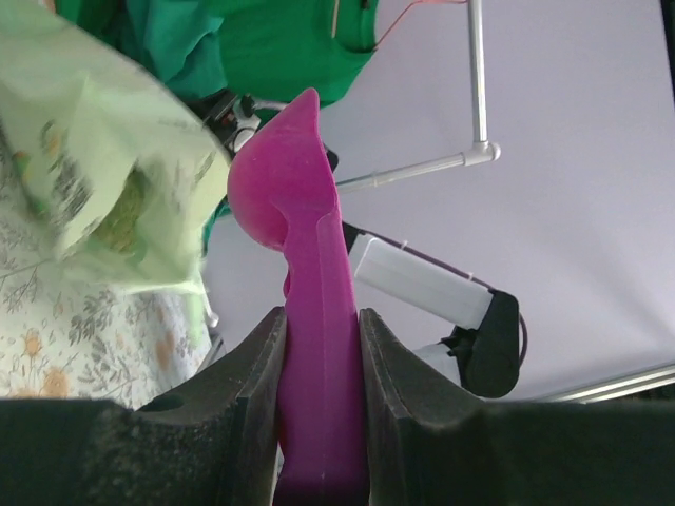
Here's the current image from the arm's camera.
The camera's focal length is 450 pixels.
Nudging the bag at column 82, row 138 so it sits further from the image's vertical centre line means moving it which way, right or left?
Left.
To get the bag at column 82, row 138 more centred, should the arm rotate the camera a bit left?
Yes.
